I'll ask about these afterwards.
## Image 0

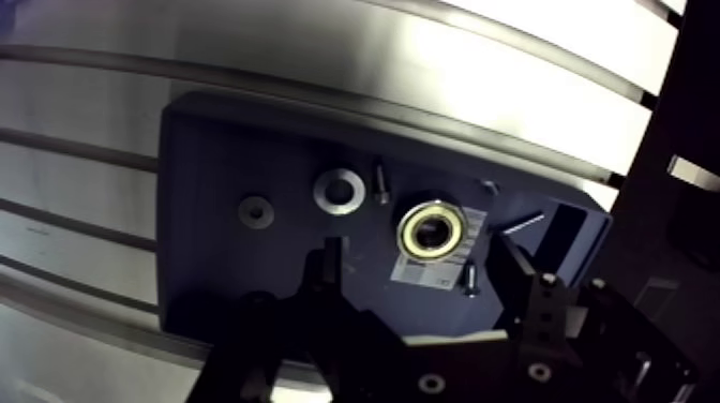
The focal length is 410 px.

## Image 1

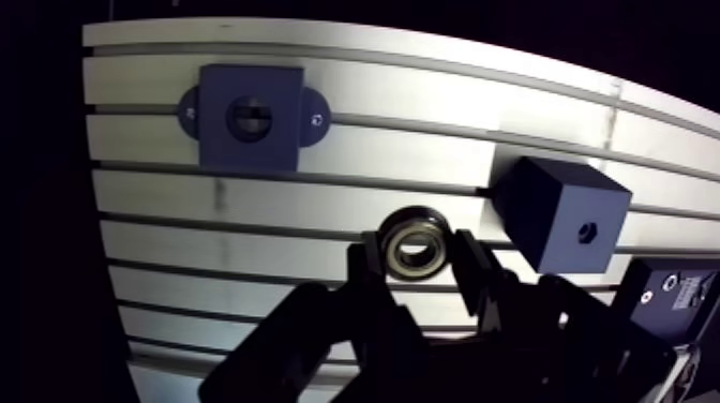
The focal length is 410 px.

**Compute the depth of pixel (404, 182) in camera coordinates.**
34.0cm

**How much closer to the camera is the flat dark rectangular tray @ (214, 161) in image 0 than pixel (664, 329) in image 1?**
23.9cm

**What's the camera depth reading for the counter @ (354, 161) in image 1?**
32.5cm

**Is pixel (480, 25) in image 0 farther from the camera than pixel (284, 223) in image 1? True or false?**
false

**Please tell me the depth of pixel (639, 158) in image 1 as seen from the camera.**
33.6cm

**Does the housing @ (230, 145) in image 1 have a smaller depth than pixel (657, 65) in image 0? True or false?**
false

